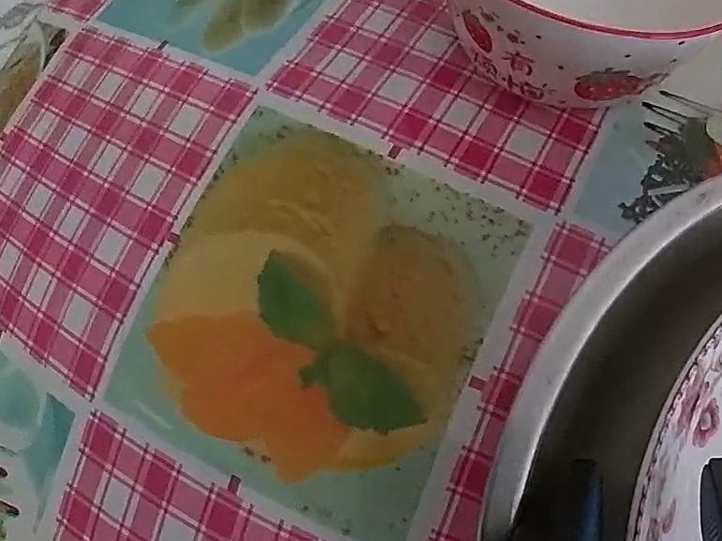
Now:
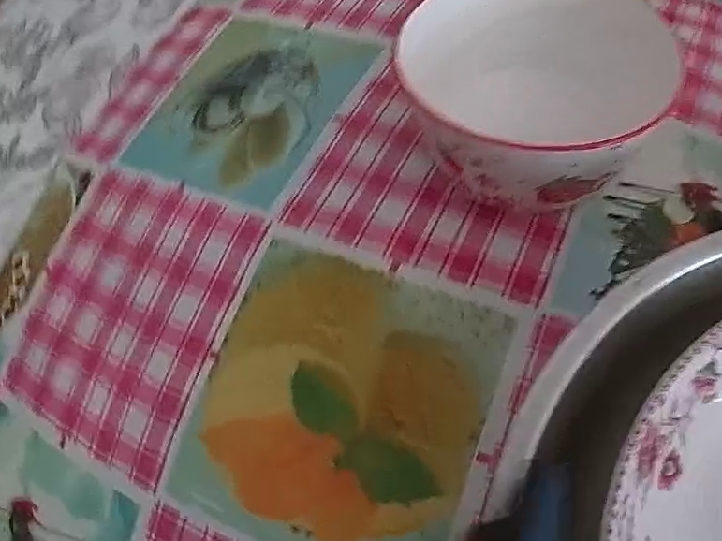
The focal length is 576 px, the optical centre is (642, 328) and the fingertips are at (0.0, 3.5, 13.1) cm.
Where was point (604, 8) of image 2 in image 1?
out of view
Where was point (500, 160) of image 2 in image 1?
[541, 39]
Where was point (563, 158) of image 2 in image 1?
[617, 44]
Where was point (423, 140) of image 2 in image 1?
[445, 15]
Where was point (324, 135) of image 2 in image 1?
[331, 0]
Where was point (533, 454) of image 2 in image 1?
[557, 394]
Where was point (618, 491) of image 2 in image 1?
[658, 448]
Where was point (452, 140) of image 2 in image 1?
[489, 9]
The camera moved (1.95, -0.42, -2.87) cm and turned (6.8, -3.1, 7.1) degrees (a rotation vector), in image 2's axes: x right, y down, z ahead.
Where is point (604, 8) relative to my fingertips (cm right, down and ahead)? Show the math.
Match in image 1: out of view, so can't triangulate
Depth ≈ 22.8 cm
Right of the camera ≈ -1.7 cm
Down from the camera ≈ -14.3 cm
Offset = (right, down, depth) - fingertips = (-1.7, -14.3, 22.8) - (0.0, 3.5, 13.1) = (-1.7, -17.8, 9.7) cm
If I closed now, would that point be between the fingertips? no
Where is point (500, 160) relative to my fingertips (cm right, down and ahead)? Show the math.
Match in image 1: (541, 39)
Lens distortion: too large to triangulate
Depth ≈ 18.4 cm
Right of the camera ≈ -4.8 cm
Down from the camera ≈ -5.7 cm
Offset = (right, down, depth) - fingertips = (-4.8, -5.7, 18.4) - (0.0, 3.5, 13.1) = (-4.8, -9.2, 5.3) cm
If I closed now, would that point be between the fingertips? no
